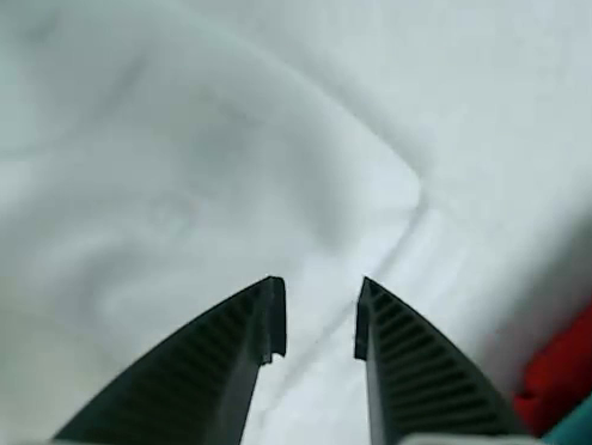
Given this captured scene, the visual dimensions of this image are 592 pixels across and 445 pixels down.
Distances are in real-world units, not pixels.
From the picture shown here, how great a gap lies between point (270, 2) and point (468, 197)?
0.288 ft

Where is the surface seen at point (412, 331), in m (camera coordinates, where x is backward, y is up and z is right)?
(-0.110, -0.022, 0.024)

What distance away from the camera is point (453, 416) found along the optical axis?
0.281 feet

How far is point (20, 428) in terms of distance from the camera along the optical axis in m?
0.189

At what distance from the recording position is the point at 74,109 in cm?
16.8

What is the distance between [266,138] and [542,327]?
0.116 meters

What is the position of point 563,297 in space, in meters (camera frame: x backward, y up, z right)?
(-0.184, -0.026, 0.093)

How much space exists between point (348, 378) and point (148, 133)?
0.348 feet

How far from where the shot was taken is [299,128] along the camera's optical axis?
0.170 m

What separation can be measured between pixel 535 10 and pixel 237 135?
0.101 metres

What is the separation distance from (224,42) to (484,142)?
88 mm

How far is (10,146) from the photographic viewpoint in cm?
16.9

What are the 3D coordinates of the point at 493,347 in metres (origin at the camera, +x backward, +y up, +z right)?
(-0.187, -0.044, 0.069)

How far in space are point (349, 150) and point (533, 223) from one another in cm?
6.7

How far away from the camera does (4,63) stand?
0.538ft

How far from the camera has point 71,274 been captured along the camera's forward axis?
178 millimetres

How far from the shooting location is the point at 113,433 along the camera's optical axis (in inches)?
3.27

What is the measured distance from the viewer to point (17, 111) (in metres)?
0.167
